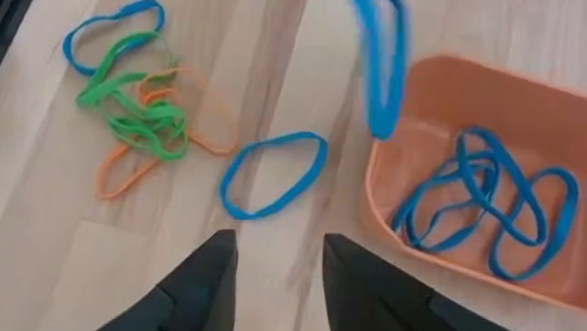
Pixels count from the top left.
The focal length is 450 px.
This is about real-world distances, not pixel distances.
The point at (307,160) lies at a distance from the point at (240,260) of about 0.07 m.
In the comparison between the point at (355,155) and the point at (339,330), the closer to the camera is the point at (339,330).
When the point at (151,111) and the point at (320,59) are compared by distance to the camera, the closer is the point at (151,111).
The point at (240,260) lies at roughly 0.26 m from the camera.
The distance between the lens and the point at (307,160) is 0.28 m.
